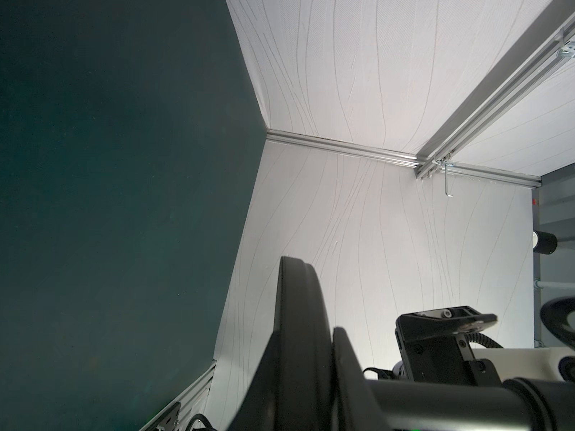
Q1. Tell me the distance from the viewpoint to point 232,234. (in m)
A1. 0.696 m

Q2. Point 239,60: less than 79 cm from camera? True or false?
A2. True

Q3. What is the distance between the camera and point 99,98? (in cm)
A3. 25.3 cm

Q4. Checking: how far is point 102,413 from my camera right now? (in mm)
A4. 343 mm

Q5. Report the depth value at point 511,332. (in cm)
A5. 68.8 cm

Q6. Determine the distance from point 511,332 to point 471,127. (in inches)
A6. 23.7 in

